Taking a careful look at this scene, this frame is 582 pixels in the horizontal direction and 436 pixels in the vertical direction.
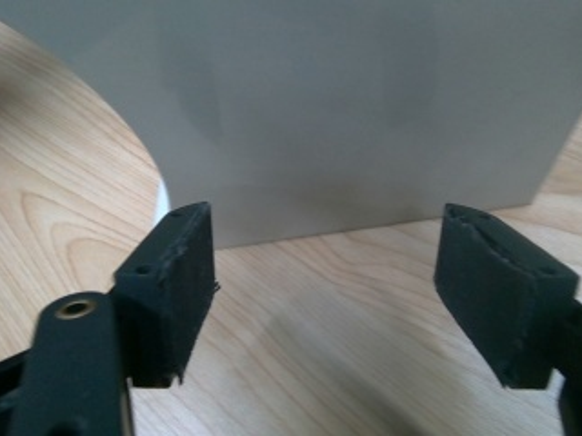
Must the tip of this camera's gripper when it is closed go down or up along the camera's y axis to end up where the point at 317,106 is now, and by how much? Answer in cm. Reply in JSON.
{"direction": "up", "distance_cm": 3.5}

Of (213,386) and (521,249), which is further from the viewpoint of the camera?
(213,386)

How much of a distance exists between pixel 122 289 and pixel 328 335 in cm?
7.0

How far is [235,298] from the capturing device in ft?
0.439

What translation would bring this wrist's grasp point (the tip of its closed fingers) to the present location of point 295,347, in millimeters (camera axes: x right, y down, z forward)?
(-8, 33, 9)

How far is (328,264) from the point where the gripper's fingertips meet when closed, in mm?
24

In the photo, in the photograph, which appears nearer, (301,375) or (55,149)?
(301,375)

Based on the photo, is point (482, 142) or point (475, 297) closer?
point (475, 297)

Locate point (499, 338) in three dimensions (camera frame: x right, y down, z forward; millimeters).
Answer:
(39, 23, 73)

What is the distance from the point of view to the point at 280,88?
95 millimetres

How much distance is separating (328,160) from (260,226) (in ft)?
0.120

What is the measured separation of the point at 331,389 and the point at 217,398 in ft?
0.112

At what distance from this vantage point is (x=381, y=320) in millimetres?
120

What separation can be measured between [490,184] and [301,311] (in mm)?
67

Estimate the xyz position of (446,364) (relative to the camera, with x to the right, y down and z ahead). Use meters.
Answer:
(0.044, 0.041, 0.110)

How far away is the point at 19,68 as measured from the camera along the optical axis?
25.0 cm

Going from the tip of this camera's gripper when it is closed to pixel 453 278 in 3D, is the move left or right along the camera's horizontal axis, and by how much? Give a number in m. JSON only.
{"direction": "right", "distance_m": 0.027}

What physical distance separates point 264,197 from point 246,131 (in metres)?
0.025

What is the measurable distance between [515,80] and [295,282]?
8.6 cm

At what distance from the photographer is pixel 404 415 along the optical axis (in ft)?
0.347

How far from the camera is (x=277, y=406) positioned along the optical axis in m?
0.113

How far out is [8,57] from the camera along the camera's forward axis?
26.0 centimetres

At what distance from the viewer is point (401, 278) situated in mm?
126

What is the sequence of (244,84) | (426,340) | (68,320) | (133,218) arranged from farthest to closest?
(133,218) > (426,340) > (244,84) > (68,320)

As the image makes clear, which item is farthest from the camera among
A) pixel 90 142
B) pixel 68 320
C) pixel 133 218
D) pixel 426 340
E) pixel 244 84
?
pixel 90 142

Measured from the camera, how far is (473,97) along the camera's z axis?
99mm

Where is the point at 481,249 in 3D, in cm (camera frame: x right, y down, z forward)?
(3.8, 0.6, 7.8)
